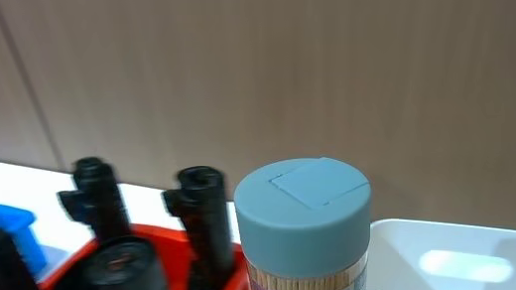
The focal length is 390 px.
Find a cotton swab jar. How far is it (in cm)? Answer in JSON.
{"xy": [302, 209], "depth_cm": 11.4}
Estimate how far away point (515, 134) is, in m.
0.412
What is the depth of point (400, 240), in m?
0.350
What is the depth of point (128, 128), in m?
0.577
